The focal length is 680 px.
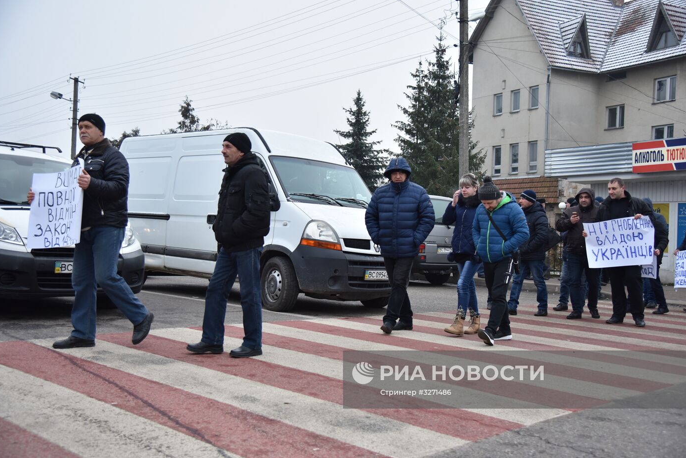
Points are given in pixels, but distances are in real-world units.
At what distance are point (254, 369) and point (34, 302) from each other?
5.00m

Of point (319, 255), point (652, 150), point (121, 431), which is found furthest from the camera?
point (652, 150)

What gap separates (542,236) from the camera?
33.5 ft

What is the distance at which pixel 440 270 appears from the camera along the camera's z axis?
14.9 meters

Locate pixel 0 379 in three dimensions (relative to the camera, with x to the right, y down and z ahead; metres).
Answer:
(-2.36, 1.04, 4.72)

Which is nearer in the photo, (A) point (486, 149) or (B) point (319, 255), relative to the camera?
(B) point (319, 255)

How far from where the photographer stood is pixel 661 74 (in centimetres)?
3297

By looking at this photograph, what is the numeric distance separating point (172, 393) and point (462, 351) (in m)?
3.09

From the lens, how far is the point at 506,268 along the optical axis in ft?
23.8

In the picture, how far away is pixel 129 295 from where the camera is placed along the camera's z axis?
5992 mm

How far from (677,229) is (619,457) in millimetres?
17874

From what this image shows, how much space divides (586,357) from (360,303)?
4.95 m

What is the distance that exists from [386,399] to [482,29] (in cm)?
3821

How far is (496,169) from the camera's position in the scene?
129 feet

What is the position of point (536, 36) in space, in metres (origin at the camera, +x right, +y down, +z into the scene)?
(10.20, -10.14, 36.15)

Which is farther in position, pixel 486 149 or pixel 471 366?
pixel 486 149

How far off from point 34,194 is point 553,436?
5037 mm

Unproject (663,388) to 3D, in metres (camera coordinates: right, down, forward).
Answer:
(2.50, 1.24, 5.34)

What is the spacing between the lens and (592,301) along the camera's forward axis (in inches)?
402

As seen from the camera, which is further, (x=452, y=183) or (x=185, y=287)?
(x=452, y=183)

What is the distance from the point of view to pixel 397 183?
7.76 m

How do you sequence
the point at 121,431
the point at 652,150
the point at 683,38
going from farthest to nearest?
the point at 683,38 → the point at 652,150 → the point at 121,431

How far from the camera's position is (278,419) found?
13.3 ft
